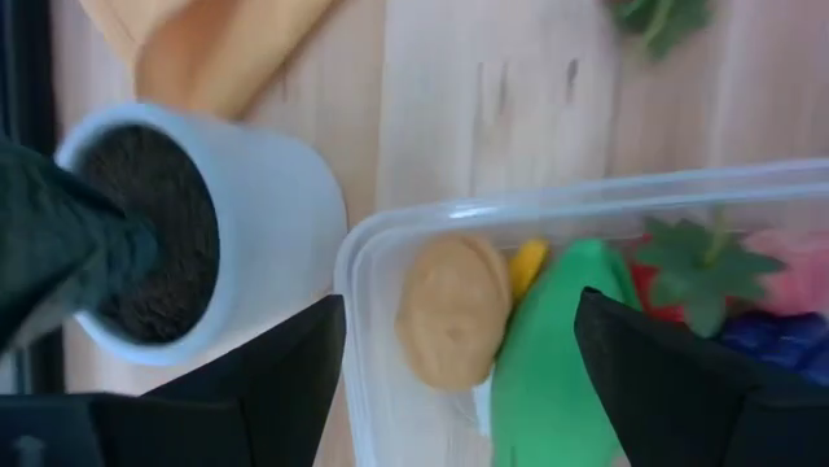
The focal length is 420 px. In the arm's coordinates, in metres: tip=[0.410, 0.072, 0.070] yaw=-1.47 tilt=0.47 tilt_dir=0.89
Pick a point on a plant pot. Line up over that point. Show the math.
Plant pot: at (268, 180)
Going straight down, the gripper lands at: (484, 291)
Offset right in the image ≈ -0.076 m
Offset up in the image ≈ 0.040 m
Image right, in the arm's axes = (cos(yaw), sin(yaw)) = (cos(-1.47), sin(-1.47)) = (0.101, -0.995)
Image up, in the arm's axes = (-sin(yaw), cos(yaw)) = (0.995, 0.101)
Move = offset right × image right + offset up × image up = -0.076 × (0.101, -0.995) + 0.040 × (0.995, 0.101) = (0.032, 0.080) m
Target = tip + move = (0.410, 0.072) + (0.032, 0.080) = (0.442, 0.152) m
Length of the move = √(0.032² + 0.080²) = 0.086 m
Already lined up (within 0.02 m)? 0.086 ≥ 0.02, so no
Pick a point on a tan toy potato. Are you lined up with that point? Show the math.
Tan toy potato: at (456, 302)
Going straight down, the gripper lands at: (484, 291)
Offset right in the image ≈ -0.009 m
Offset up in the image ≈ -0.004 m
Image right, in the arm's axes = (cos(yaw), sin(yaw)) = (cos(-1.47), sin(-1.47)) = (0.101, -0.995)
Image up, in the arm's axes = (-sin(yaw), cos(yaw)) = (0.995, 0.101)
Move = offset right × image right + offset up × image up = -0.009 × (0.101, -0.995) + (-0.004) × (0.995, 0.101) = (-0.005, 0.009) m
Target = tip + move = (0.410, 0.072) + (-0.005, 0.009) = (0.405, 0.081) m
Length of the move = √((-0.005)² + 0.009²) = 0.010 m
Lined up (within 0.02 m)? 0.010 < 0.02, so yes
